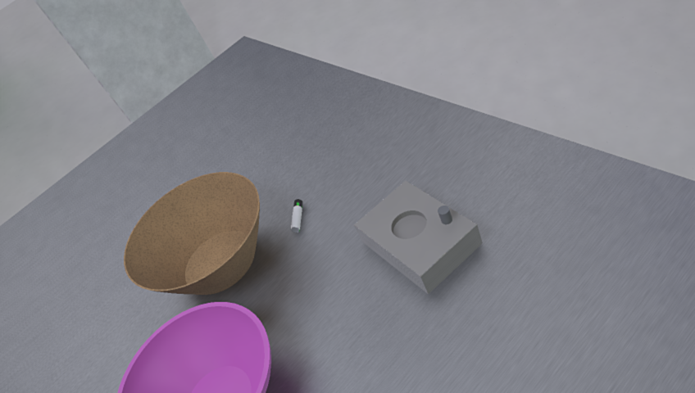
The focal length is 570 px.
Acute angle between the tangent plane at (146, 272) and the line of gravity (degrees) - 29 deg
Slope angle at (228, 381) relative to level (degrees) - 0 deg
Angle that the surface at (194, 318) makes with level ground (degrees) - 68 deg
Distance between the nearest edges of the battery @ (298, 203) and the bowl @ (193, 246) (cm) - 3.7 cm
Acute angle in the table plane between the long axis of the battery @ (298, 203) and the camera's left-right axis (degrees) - 88 deg
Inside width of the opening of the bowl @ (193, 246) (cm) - 16.1 cm
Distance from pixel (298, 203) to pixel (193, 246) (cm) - 14.1 cm
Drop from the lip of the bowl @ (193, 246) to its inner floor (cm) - 6.4 cm
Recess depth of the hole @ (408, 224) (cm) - 0.7 cm
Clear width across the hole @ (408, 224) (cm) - 3.6 cm
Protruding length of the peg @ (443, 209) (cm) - 1.5 cm
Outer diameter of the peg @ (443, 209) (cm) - 1.1 cm
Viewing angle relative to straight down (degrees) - 48 deg
